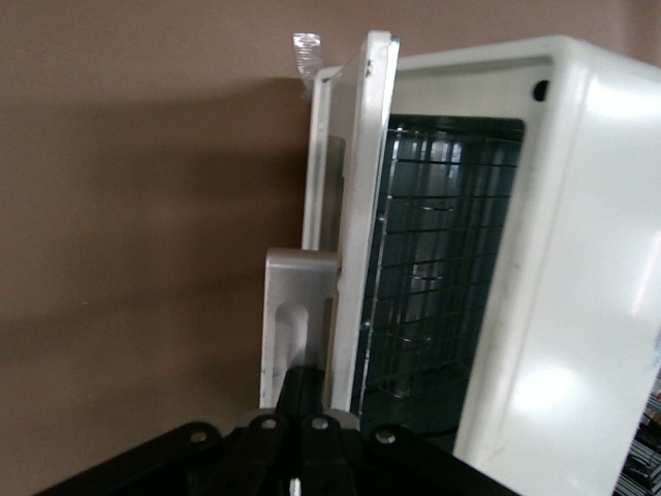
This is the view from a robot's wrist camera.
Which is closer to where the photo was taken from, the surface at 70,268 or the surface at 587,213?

That would be the surface at 587,213.

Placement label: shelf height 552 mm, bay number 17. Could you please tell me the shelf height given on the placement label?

The shelf height on the label is 552 mm.

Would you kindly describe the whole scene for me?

A white, box-shaped appliance with its door partly open appears tilted in the view, with wire racks visible in its dark interior. A black gripper reaches in from the bottom edge, close to a light-coloured handle on the door. The background on the left is a plain brown surface with soft shadows.

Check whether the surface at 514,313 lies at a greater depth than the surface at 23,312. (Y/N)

N

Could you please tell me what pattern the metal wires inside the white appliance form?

A grid pattern

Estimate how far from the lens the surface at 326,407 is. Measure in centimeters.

Close to 13.5 cm.

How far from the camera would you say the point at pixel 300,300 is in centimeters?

That's 15.6 cm.

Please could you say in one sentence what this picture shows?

The picture shows a black gripper at the handle of a partly open white appliance with wire racks inside, against a brown background.

